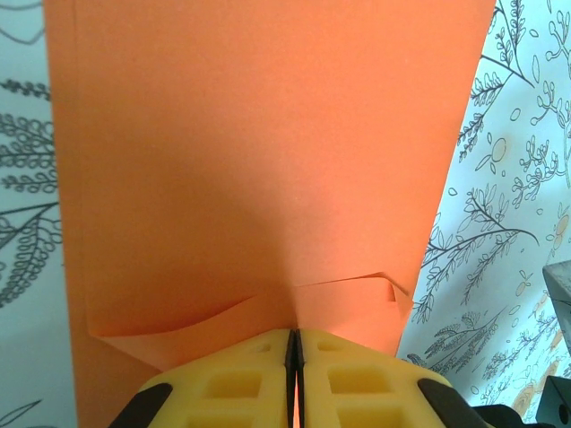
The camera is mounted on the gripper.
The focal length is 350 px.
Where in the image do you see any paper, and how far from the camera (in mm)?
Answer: (258,161), 73 millimeters
